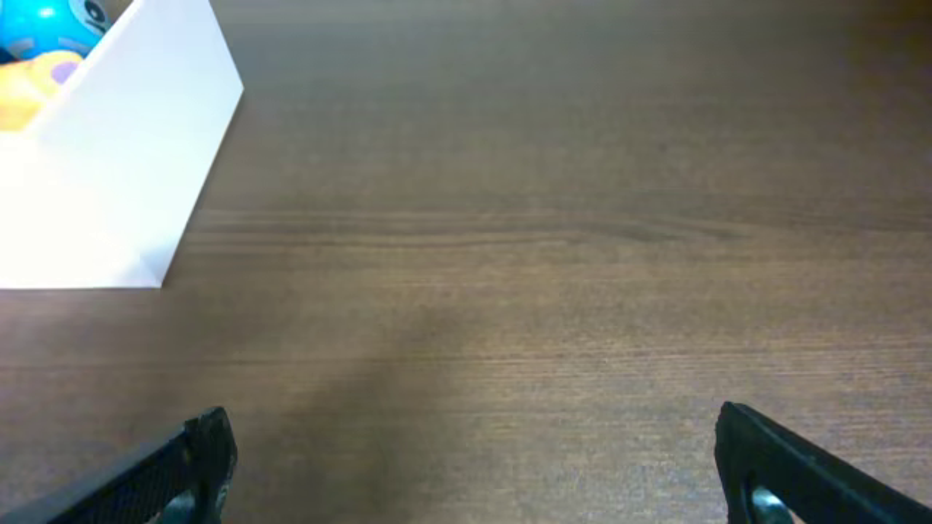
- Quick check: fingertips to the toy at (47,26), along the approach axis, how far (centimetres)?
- approx. 23.4 centimetres
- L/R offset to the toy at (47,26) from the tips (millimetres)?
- 245 millimetres left
